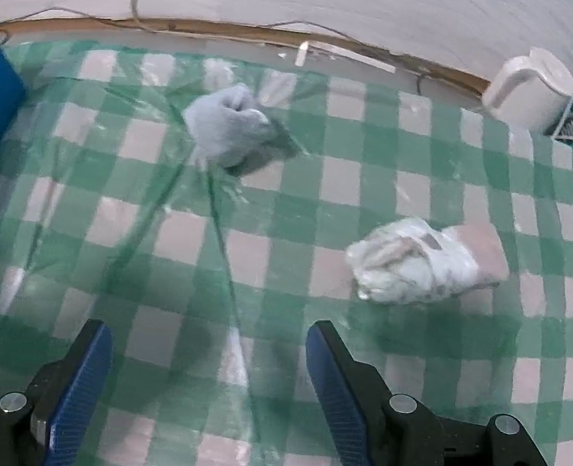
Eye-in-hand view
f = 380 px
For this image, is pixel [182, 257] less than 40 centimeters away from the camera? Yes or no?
Yes

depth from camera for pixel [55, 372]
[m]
0.077 meters or so.

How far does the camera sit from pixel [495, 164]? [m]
I'd estimate 0.296 meters.

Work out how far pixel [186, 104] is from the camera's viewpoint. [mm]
276 millimeters or so.

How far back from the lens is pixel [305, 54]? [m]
It's roughly 0.815 meters from the lens.

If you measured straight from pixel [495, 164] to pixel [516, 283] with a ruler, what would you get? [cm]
Just about 10.0 centimeters.

